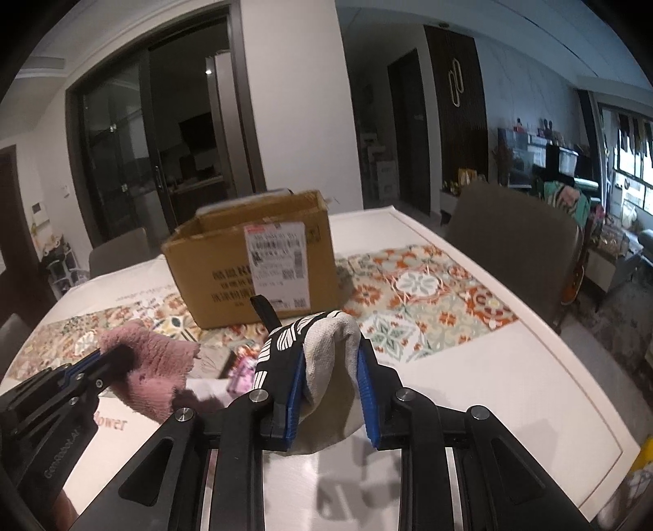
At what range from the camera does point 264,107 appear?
1172mm

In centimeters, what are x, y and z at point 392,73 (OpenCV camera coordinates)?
(84.0, -279.3, 245.1)

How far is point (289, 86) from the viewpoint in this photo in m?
1.126

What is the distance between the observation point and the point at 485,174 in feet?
7.476

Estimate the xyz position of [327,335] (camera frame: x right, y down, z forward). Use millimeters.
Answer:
(-1, 23, 106)

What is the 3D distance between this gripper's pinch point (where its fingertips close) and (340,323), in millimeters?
27

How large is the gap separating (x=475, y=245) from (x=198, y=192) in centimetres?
348.0

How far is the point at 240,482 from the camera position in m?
0.040

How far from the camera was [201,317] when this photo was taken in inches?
13.62

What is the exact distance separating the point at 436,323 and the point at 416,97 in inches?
119.15

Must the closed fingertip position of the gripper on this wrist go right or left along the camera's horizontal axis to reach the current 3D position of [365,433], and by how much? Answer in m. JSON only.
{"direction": "right", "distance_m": 0.031}

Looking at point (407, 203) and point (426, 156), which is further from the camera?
point (407, 203)

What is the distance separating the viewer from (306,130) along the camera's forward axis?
128.6 cm

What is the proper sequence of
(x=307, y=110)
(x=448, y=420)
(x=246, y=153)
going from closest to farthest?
(x=448, y=420), (x=307, y=110), (x=246, y=153)

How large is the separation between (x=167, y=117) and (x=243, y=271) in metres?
3.895

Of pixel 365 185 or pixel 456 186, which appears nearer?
pixel 456 186

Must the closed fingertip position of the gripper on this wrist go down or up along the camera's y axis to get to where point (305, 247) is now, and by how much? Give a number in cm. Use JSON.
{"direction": "up", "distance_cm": 7.8}

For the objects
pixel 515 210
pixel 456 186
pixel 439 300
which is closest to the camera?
pixel 439 300

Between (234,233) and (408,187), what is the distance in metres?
3.377

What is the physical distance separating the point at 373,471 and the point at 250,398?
0.171 meters

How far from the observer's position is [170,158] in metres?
2.882

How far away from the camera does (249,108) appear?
3.820 feet

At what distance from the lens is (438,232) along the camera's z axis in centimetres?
232.8

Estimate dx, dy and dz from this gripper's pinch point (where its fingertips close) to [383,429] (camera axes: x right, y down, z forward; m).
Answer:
(0.014, 0.006, -0.067)

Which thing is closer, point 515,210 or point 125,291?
point 515,210

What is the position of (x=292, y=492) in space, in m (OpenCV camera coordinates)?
(-0.033, 0.181, 0.158)

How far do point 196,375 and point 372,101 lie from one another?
3.979 m
